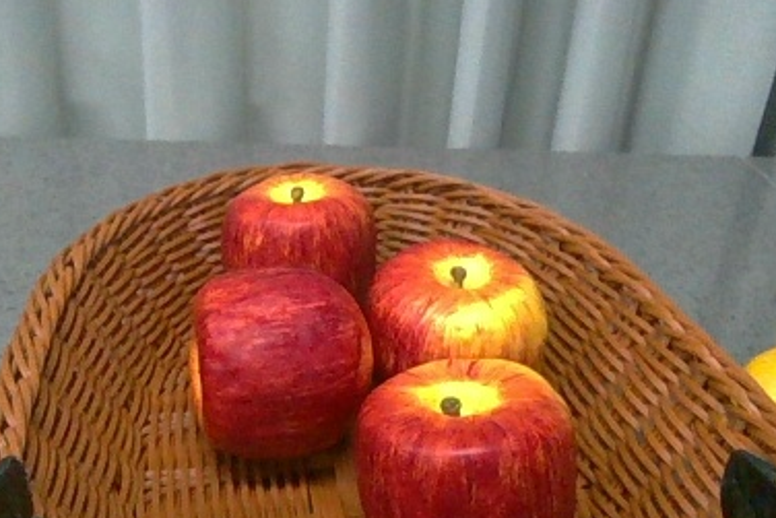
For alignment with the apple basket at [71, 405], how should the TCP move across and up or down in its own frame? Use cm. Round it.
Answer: It's 8 cm to the left and 10 cm down in the gripper's frame.
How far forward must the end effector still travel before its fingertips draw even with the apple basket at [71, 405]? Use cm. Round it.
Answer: Approx. 15 cm.
